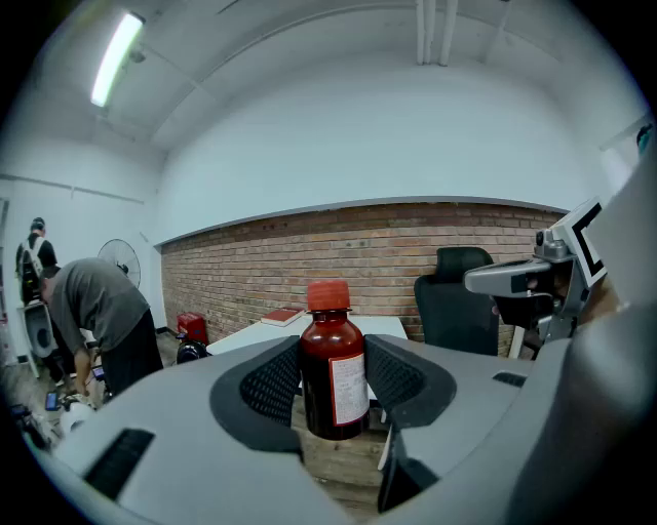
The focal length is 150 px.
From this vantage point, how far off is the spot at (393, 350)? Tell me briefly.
I'd say 7 centimeters.

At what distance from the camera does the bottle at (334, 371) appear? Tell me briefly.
I'd say 8 centimeters.

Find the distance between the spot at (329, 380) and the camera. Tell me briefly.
Approximately 8 centimeters.

